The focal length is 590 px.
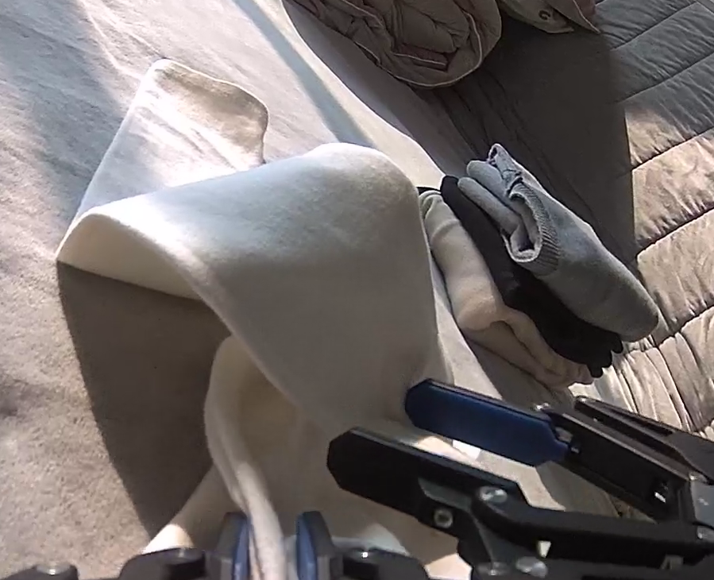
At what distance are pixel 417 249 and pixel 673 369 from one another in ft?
2.441

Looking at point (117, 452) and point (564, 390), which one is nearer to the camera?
point (117, 452)

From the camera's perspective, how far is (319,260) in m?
0.185

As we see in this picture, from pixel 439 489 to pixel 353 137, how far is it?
471 millimetres

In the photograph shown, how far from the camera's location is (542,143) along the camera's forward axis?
106.3 centimetres

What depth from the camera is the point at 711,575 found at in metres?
0.112

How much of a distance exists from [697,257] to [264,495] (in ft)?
2.972

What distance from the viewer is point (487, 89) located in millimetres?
1168

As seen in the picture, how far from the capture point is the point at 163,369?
7.82 inches

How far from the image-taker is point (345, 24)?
0.979 meters

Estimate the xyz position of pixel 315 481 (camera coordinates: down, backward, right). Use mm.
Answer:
(57, -172, -12)

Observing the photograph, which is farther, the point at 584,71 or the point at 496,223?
the point at 584,71

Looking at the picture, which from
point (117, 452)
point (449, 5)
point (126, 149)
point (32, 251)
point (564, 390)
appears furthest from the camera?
point (449, 5)

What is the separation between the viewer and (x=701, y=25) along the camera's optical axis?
3.299ft

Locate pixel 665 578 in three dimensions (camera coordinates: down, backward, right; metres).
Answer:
(0.057, -0.104, 0.069)

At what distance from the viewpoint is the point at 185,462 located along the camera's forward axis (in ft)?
0.588

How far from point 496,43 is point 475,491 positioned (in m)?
1.245

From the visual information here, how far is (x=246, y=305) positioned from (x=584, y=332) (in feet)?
1.372

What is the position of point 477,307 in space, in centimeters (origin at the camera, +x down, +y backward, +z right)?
(1.2, -46.4, 9.5)

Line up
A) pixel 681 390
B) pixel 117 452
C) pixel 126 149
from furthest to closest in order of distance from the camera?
1. pixel 681 390
2. pixel 126 149
3. pixel 117 452

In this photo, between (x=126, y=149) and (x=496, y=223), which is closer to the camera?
(x=126, y=149)

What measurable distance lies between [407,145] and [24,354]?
24.34 inches

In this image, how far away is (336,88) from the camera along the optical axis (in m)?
0.673
